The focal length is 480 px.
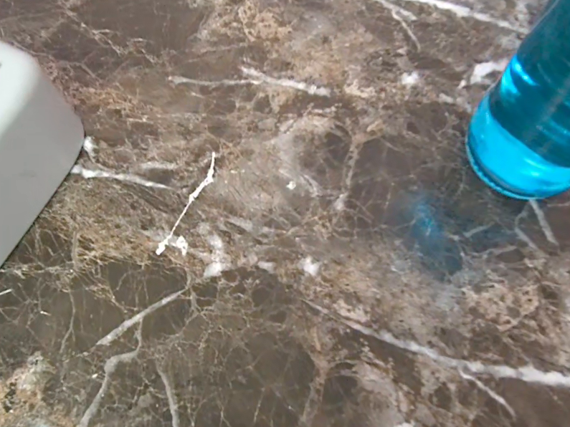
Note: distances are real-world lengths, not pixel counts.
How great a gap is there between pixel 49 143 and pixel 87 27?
0.274 feet

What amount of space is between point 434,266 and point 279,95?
108mm

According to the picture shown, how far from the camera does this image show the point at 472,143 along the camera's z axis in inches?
9.42

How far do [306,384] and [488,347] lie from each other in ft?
0.257

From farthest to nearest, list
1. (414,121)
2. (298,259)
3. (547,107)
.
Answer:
(414,121), (298,259), (547,107)

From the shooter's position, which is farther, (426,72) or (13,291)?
(426,72)

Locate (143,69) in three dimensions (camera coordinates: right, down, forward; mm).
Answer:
(-76, -70, 258)

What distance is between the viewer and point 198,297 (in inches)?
8.33

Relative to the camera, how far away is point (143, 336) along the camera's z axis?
0.666 feet

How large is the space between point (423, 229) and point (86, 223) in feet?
0.517

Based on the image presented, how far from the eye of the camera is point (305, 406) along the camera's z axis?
0.644 feet

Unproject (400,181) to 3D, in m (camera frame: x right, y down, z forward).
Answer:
(0.053, -0.012, 0.240)

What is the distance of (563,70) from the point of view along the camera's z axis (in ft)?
0.609

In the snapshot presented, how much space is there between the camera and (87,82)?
0.253 meters

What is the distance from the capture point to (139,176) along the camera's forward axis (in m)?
0.234

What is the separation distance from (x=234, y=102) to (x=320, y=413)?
14.7 cm

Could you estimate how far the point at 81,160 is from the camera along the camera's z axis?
0.773 feet

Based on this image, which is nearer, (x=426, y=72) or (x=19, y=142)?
(x=19, y=142)

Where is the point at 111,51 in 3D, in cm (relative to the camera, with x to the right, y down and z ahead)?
(-9.4, -8.0, 26.2)

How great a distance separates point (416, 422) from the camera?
0.197 metres

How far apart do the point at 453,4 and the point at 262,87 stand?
110mm

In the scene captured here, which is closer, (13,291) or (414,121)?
(13,291)

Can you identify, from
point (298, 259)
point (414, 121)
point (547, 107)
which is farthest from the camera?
point (414, 121)
